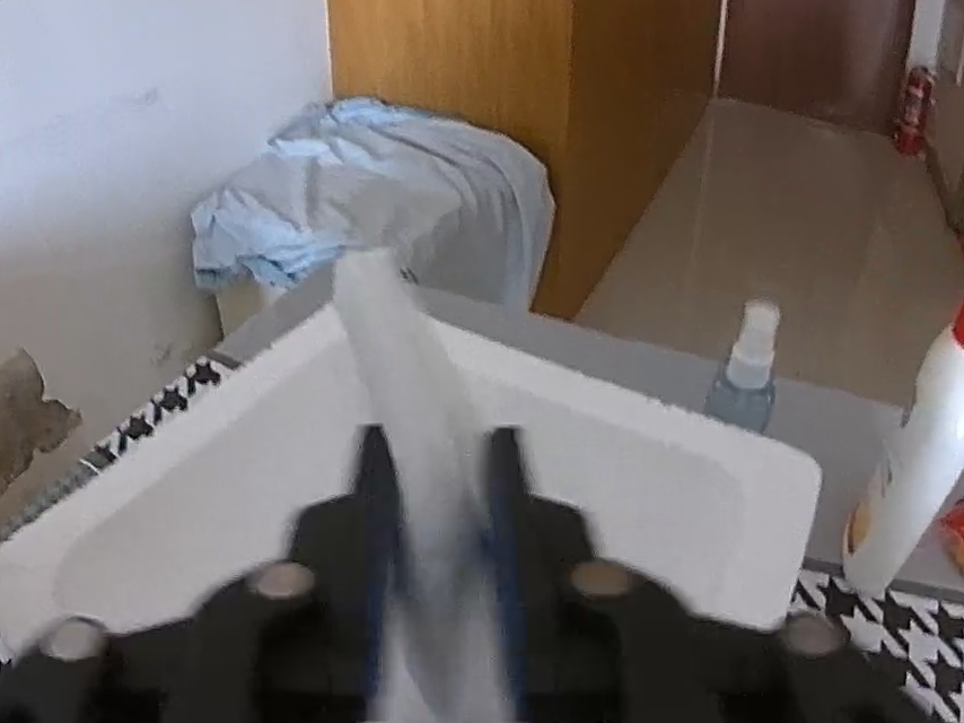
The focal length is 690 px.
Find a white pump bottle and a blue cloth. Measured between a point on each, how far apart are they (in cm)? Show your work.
White pump bottle: at (940, 421), depth ≈ 23.8 cm
Blue cloth: at (370, 190), depth ≈ 126.8 cm
Offset in the image plane ≈ 40.2 cm
Depth offset = 126.8 − 23.8 = 103.0 cm
Total distance = √(offset in the image plane² + depth offset²) = √(40.2² + 103.0²) = 110.6 cm
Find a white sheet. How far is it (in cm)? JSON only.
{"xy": [427, 472], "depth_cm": 9.9}
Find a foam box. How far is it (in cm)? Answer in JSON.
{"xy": [664, 461], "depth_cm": 18.7}
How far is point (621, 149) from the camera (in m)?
1.83
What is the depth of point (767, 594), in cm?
14.1
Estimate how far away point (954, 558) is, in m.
0.29
